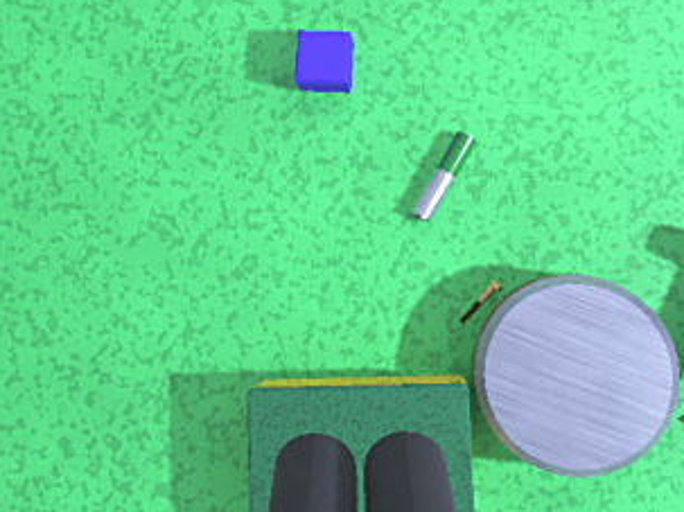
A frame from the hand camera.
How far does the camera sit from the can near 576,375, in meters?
Somewhere near 0.384 meters.
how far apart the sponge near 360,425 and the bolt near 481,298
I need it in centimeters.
Straight line: 8.2 centimeters.
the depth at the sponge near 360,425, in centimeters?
Roughly 39.0 centimeters.
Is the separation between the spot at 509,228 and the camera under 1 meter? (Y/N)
Y
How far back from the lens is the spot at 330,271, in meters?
Close to 0.430 meters.
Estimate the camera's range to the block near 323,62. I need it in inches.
Close to 16.0 inches.
